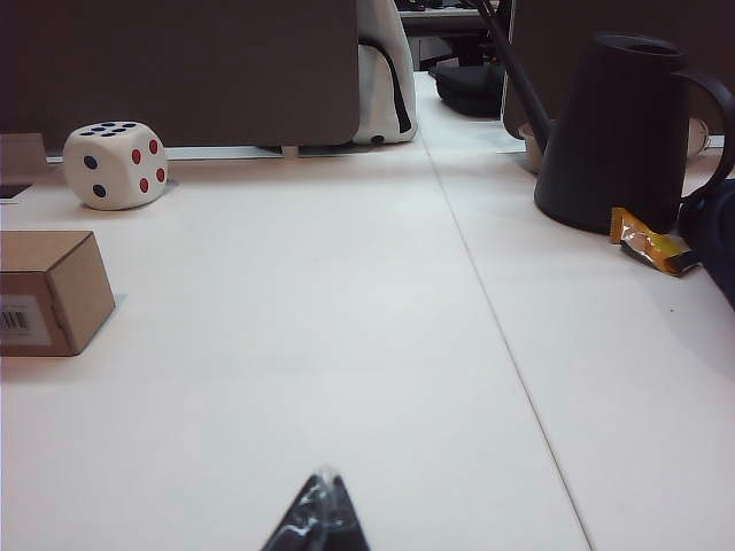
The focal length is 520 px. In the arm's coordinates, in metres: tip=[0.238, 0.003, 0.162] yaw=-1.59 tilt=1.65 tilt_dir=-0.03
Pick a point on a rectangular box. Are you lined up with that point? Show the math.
Rectangular box: at (57, 301)
Spot straight below the gripper: below the picture
Error right in the picture ~ -0.204 m
Error up in the picture ~ 0.227 m
Picture right, in the arm's axes = (cos(yaw), sin(yaw)) = (cos(-1.59), sin(-1.59)) = (-0.019, -1.000)
Picture up, in the arm's axes = (-sin(yaw), cos(yaw)) = (1.000, -0.019)
Move = error right * picture right + error up * picture up = -0.204 * (-0.019, -1.000) + 0.227 * (1.000, -0.019) = (0.231, 0.200) m
New position = tip + move = (0.238, 0.003) + (0.231, 0.200) = (0.469, 0.203) m
Length of the move = sqrt(0.231**2 + 0.200**2) = 0.306 m
Lined up (within 0.02 m)? 0.306 >= 0.02, so no
